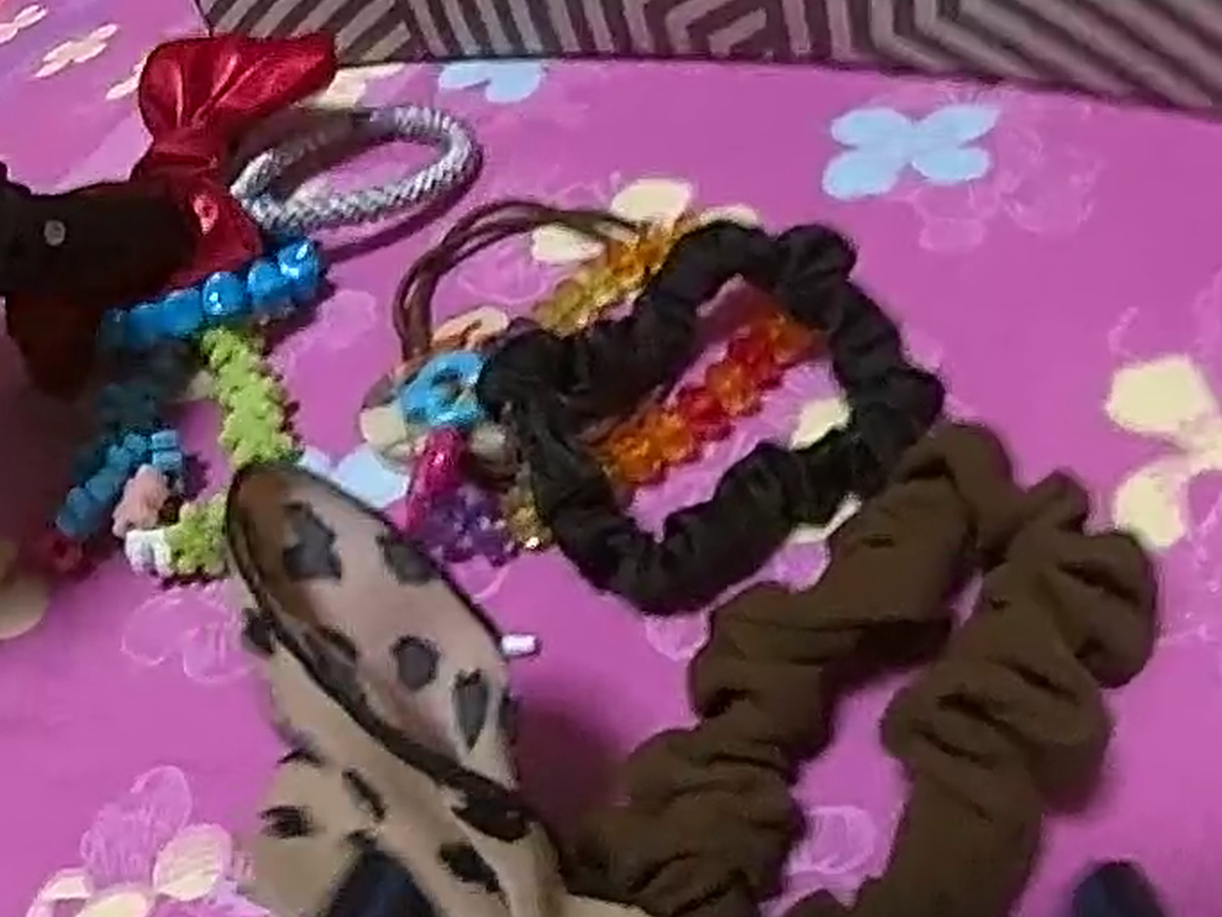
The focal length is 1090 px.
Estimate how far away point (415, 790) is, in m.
0.10
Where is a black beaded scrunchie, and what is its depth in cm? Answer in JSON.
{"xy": [551, 392], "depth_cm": 16.0}
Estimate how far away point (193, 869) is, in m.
0.14
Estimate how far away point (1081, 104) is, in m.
0.22
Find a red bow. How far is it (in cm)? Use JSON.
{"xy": [204, 93], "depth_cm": 21.1}
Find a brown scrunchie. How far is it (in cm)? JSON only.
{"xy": [997, 731], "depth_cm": 12.2}
